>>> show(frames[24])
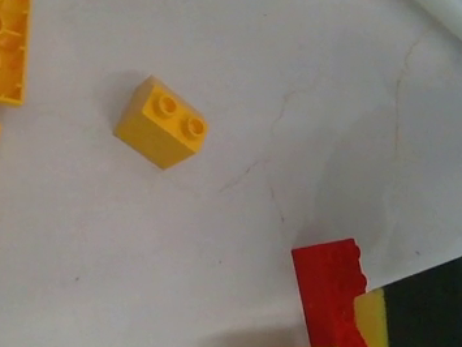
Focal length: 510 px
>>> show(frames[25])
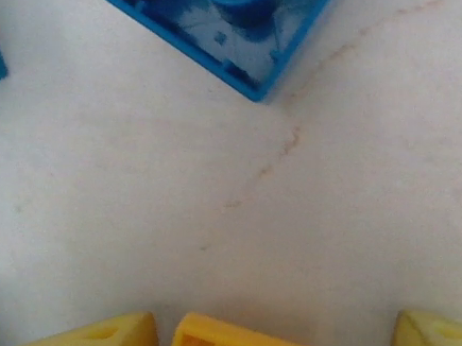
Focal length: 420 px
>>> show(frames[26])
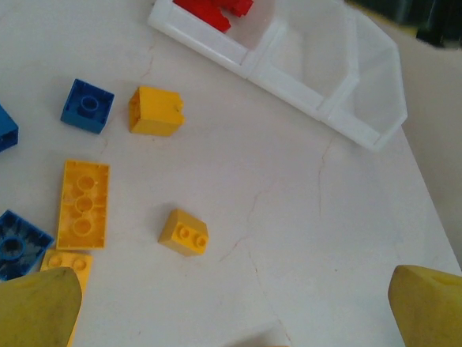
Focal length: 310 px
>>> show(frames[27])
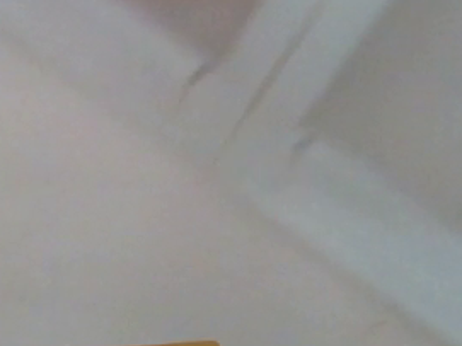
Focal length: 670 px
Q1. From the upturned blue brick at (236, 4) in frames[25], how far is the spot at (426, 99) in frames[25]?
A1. I get 44mm.

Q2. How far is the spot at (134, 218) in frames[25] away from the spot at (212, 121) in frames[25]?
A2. 29mm or so.

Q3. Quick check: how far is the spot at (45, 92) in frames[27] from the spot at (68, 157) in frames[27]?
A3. 22mm or so.

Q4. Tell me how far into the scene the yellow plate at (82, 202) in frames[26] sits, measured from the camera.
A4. Approximately 225mm.

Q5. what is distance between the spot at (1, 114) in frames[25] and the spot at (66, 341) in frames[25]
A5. roughly 53mm

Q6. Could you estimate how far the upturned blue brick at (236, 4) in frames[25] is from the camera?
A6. Depth: 65mm.

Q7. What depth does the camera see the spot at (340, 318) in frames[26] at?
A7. Roughly 364mm from the viewpoint.

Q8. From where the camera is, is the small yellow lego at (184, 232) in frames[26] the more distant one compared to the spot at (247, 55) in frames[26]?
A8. no

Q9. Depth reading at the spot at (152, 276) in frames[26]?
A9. It's about 257mm away.

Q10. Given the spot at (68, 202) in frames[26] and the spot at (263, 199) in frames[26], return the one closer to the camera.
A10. The nearer one is the spot at (68, 202) in frames[26].

